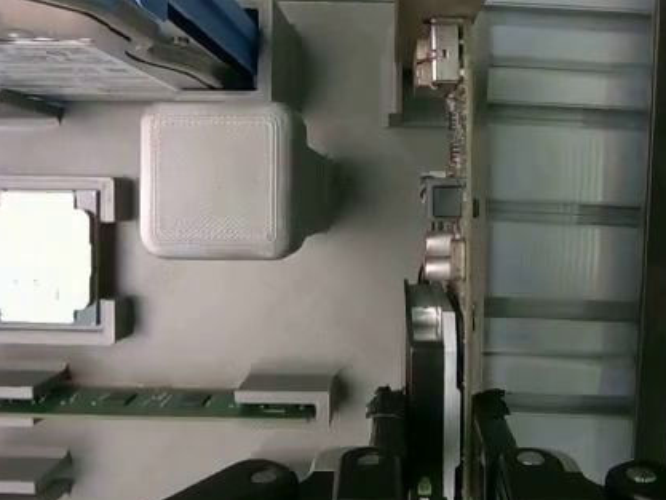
Of the surface at (150, 37) and the surface at (602, 88), which sits deeper in the scene?
=> the surface at (602, 88)
What distance separates the surface at (2, 206) from the camera (inches)? No need to be exact.
=> 10 inches
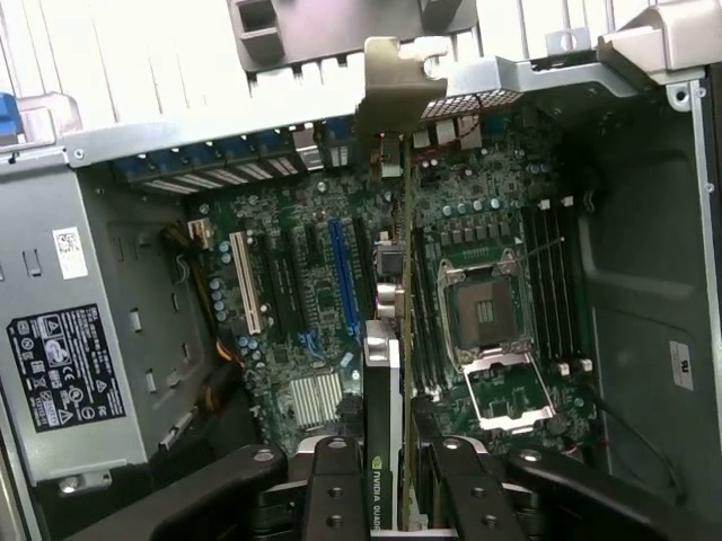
Of the surface at (45, 193) and the surface at (528, 165), which sits deeper in the scene?
=> the surface at (528, 165)
What distance separates the surface at (71, 422) from the camera (inches)? No need to be exact.
=> 10 inches
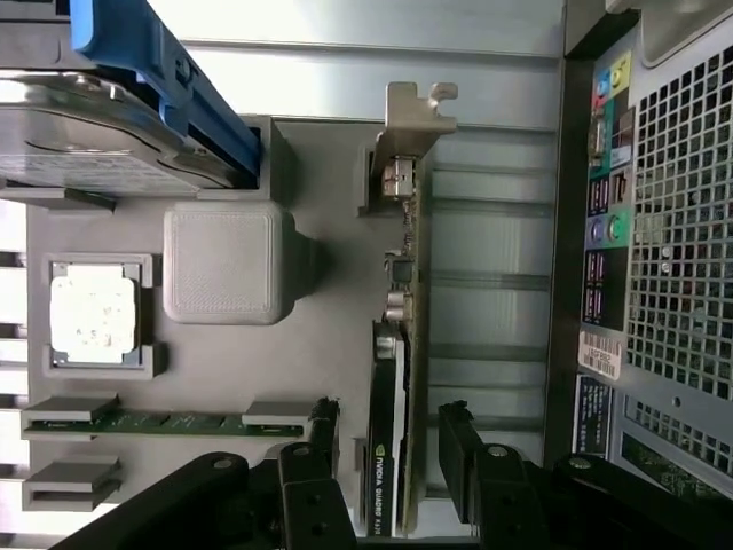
Of the surface at (31, 212) and the surface at (288, 229), which sits deeper in the scene?
=> the surface at (31, 212)
What distance separates the surface at (50, 434) from the camera (inches)? No need to be exact.
=> 9 inches
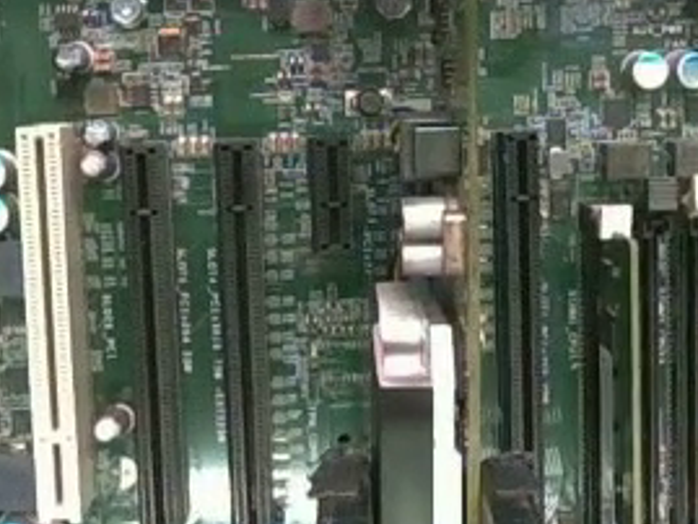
What distance separates the surface at (349, 268) from the camera (inches)? No need to be exact.
=> 9 inches
